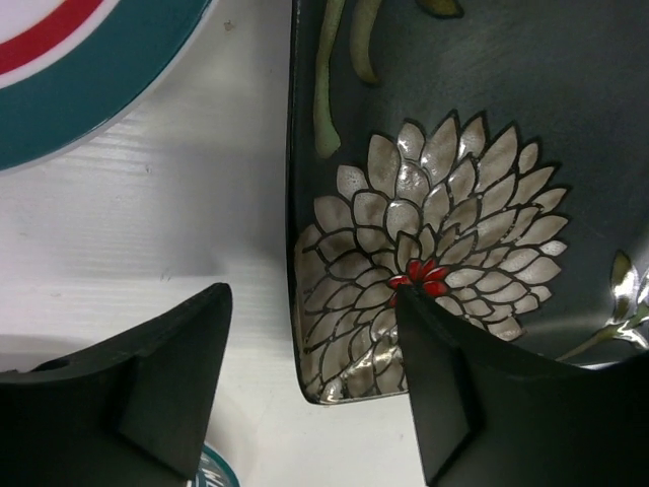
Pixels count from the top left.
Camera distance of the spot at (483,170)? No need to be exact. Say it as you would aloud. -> Fourteen centimetres
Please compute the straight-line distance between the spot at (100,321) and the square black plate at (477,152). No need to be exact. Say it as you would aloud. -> Sixteen centimetres
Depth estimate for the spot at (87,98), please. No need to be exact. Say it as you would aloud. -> Ten centimetres
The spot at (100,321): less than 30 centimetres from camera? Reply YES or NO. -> YES
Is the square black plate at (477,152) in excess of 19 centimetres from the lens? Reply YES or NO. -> NO
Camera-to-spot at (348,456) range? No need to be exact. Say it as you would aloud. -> Twenty-five centimetres
